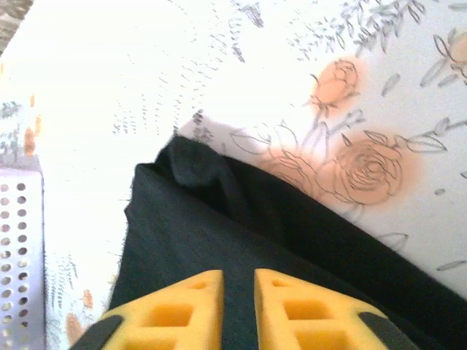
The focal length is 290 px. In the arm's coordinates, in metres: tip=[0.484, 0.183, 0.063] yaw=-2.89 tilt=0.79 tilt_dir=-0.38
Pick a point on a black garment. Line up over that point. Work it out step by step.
Black garment: at (205, 211)
Going straight down, the gripper lands at: (292, 257)
Error right in the picture ~ -0.048 m
Error up in the picture ~ 0.018 m
Picture right, in the arm's axes = (cos(yaw), sin(yaw)) = (cos(-2.89), sin(-2.89)) = (-0.969, -0.249)
Picture up, in the arm's axes = (-sin(yaw), cos(yaw)) = (0.249, -0.969)
Move = error right * picture right + error up * picture up = -0.048 * (-0.969, -0.249) + 0.018 * (0.249, -0.969) = (0.051, -0.005) m
New position = tip + move = (0.484, 0.183) + (0.051, -0.005) = (0.535, 0.178) m
Length of the move = sqrt(0.051**2 + (-0.005)**2) = 0.051 m
Lined up before moving (within 0.02 m)? 0.051 >= 0.02, so no
